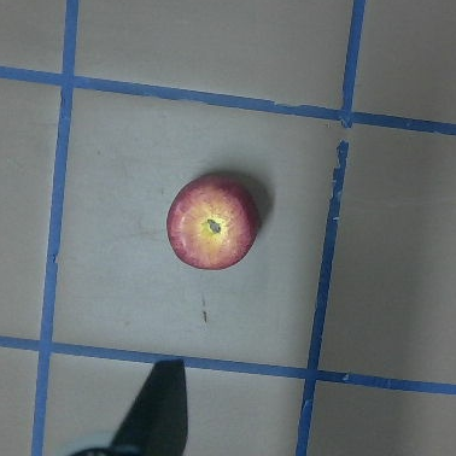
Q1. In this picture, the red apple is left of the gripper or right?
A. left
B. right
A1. A

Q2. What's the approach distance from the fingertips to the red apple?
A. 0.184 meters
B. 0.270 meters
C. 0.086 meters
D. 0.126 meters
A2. B

